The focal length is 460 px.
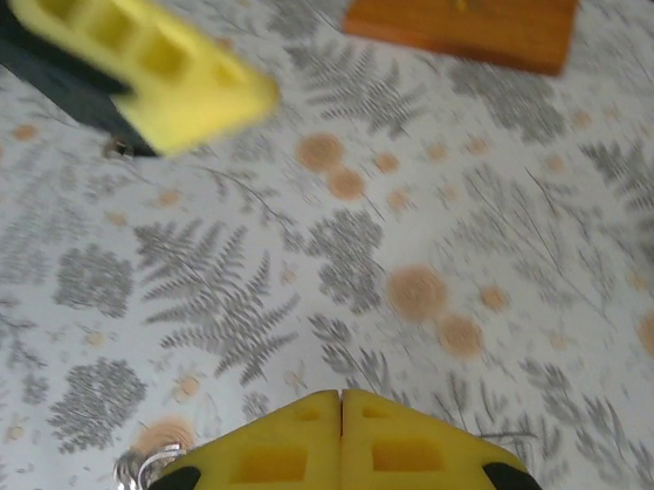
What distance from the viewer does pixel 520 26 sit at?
420 mm

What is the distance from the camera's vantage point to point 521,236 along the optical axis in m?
0.34

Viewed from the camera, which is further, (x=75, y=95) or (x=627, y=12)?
(x=627, y=12)

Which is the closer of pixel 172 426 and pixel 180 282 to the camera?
pixel 172 426

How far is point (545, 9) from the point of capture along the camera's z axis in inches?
16.83

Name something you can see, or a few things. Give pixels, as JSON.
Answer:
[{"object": "silver keyring", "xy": [142, 470]}]

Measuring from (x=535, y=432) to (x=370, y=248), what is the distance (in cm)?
16.1

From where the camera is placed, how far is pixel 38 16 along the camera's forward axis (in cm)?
9.6

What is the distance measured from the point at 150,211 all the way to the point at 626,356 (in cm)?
36.2

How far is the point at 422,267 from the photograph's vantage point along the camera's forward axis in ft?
1.09

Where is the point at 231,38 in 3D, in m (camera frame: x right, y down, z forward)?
(-0.098, -0.212, 0.464)

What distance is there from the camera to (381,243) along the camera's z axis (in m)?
0.34

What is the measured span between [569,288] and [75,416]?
0.34 m

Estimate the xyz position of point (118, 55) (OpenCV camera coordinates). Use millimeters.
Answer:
(-47, -43, 102)

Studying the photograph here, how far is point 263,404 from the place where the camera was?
0.29m

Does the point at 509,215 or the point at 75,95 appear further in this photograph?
the point at 509,215

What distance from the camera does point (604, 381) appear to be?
288 mm

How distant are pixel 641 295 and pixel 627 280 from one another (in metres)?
0.01
